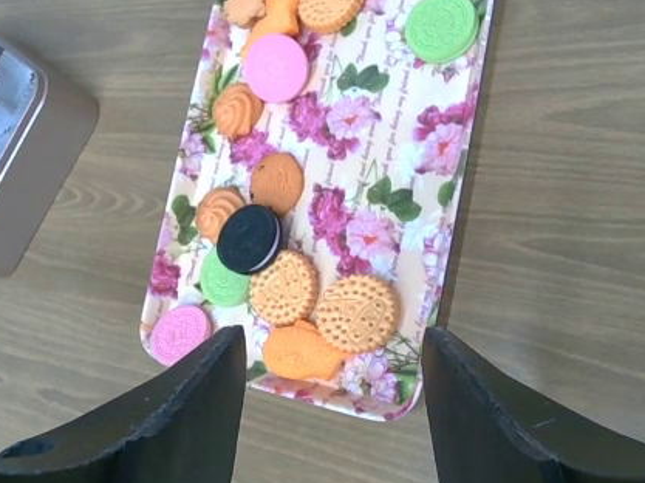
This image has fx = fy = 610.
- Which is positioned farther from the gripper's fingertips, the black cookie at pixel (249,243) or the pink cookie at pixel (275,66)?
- The pink cookie.
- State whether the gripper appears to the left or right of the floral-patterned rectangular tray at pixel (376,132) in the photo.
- Left.
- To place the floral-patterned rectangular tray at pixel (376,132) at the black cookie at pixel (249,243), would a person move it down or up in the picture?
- Down.
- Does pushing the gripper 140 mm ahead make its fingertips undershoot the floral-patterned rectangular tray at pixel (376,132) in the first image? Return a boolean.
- True
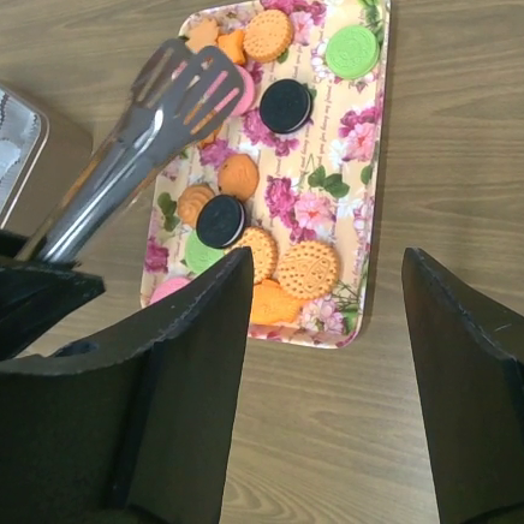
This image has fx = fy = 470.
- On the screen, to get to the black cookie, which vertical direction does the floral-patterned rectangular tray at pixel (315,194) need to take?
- Up.
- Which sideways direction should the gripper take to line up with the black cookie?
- Left.
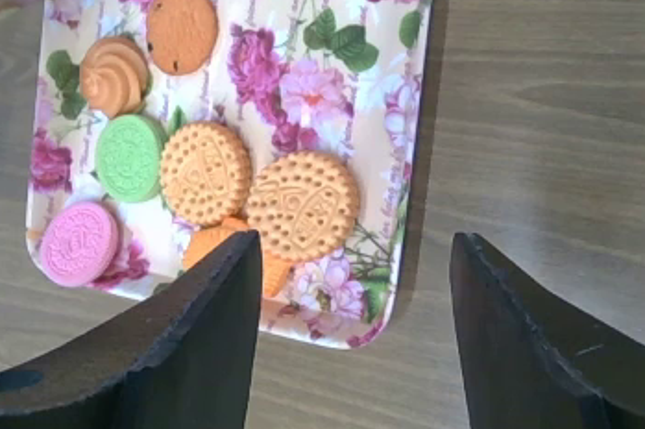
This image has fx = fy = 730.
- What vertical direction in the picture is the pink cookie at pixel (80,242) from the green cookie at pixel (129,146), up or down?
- Down.
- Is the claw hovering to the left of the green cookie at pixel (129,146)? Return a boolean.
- False
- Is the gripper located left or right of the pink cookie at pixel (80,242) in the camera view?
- Right.
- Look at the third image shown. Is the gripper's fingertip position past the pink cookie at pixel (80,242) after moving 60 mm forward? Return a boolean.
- False
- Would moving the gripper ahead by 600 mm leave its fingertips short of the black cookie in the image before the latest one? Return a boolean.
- False
